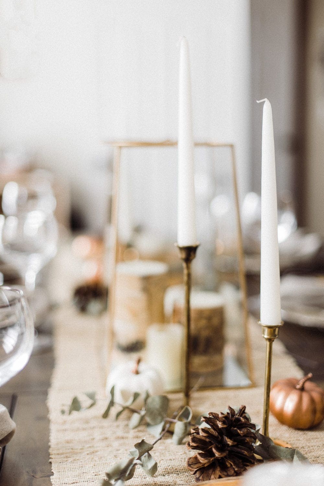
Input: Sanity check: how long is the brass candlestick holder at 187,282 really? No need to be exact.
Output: Roughly 17 centimetres at its longest.
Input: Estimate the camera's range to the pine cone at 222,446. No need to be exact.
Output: I'd say 67 centimetres.
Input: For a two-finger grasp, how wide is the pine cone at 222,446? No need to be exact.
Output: roughly 8 centimetres
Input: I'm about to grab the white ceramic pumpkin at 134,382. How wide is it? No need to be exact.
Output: That'd be about 6 centimetres.
